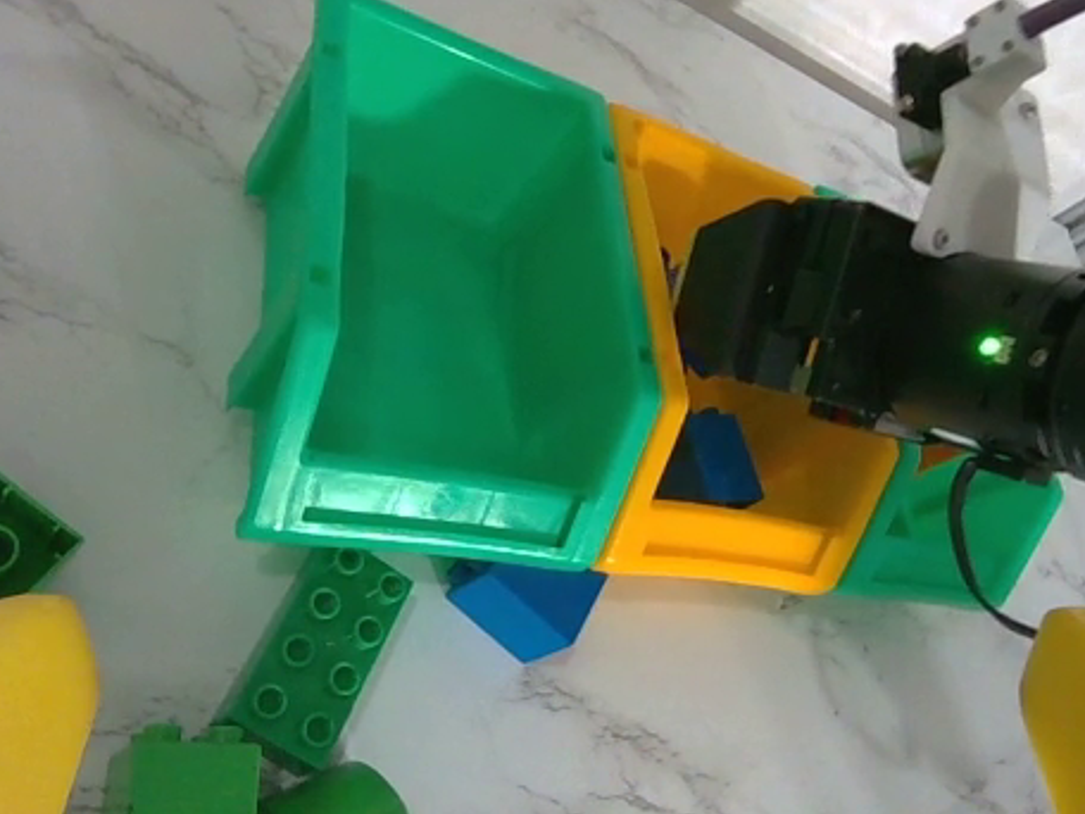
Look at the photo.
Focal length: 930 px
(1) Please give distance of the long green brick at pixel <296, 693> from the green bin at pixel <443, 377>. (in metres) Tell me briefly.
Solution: Best guess: 0.134 meters.
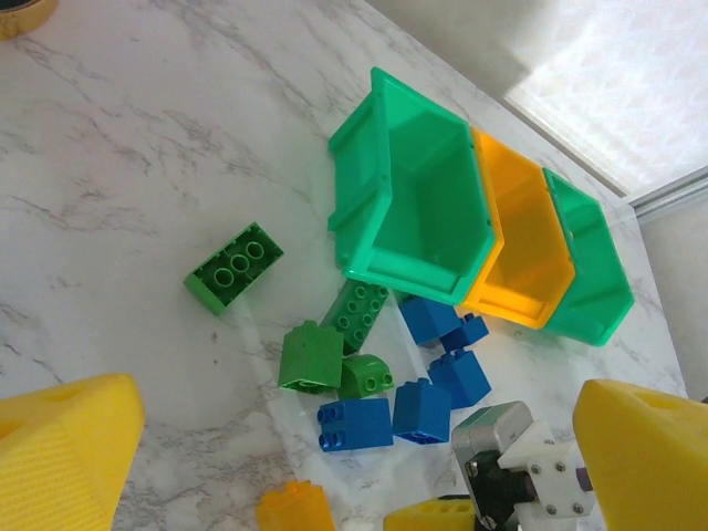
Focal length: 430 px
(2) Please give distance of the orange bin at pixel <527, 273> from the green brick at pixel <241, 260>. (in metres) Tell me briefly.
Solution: Best guess: 0.311 meters.
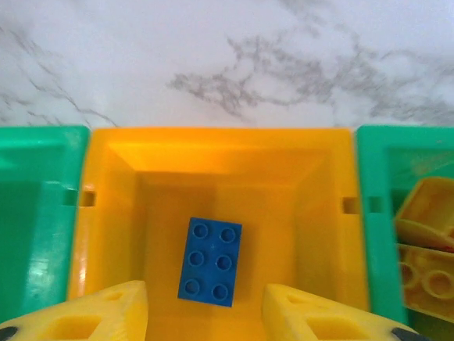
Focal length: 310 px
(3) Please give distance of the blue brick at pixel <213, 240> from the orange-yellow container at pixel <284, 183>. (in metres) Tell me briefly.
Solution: Best guess: 0.059 meters.
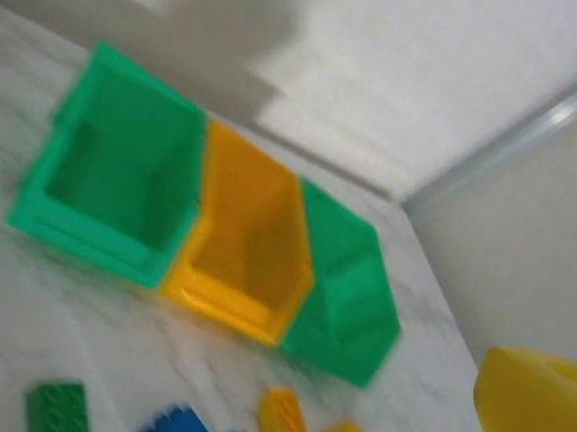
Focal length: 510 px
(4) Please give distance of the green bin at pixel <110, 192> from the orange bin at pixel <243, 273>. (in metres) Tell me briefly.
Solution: Best guess: 0.152 meters.
